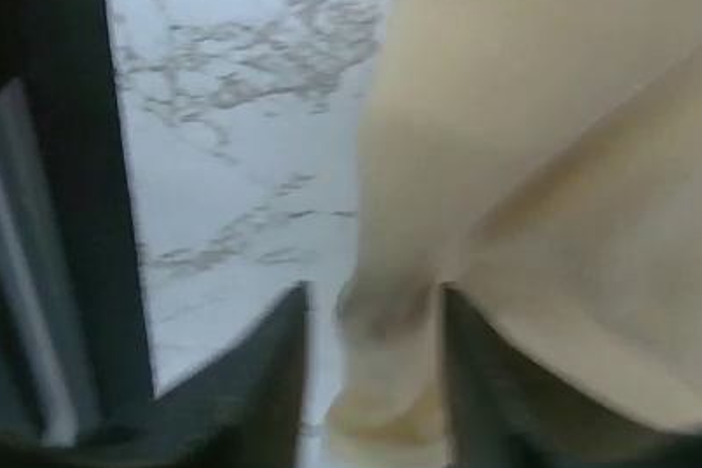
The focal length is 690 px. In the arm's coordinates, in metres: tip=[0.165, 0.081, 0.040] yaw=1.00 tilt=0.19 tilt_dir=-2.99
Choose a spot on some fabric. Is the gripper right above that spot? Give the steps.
Fabric: at (652, 128)
Going straight down, the gripper lands at: (380, 268)
Gap right in the image ≈ 0.053 m
Gap up in the image ≈ 0.038 m
Image right, in the arm's axes = (cos(yaw), sin(yaw)) = (cos(1.00), sin(1.00)) = (0.540, 0.841)
Image up, in the arm's axes = (-sin(yaw), cos(yaw)) = (-0.841, 0.540)
Move = gap right × image right + gap up × image up = 0.053 × (0.540, 0.841) + 0.038 × (-0.841, 0.540) = (-0.003, 0.065) m
Target = tip + move = (0.165, 0.081) + (-0.003, 0.065) = (0.162, 0.146) m
Distance to move = √((-0.003)² + 0.065²) = 0.065 m
Lined up (within 0.02 m)? 0.065 ≥ 0.02, so no
